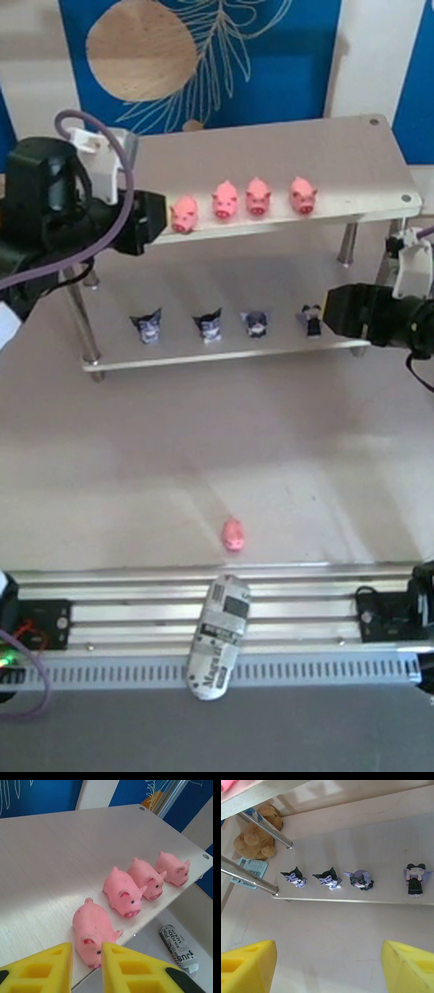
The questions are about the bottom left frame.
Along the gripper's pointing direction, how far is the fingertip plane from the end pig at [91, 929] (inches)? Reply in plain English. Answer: The axial distance from the jaws to the end pig at [91, 929] is 1.1 inches.
